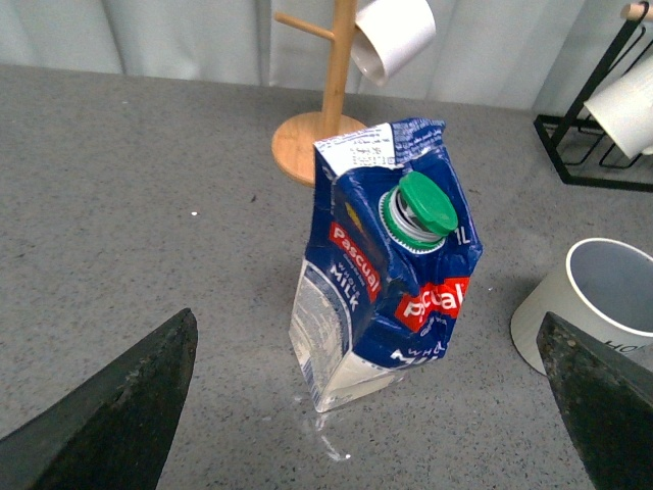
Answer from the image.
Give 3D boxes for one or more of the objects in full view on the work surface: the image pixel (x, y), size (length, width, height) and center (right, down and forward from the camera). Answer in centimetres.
1. blue milk carton: [394, 248], [8.4, 5.7, 20.0], [2.3, 4.2, 23.4] cm

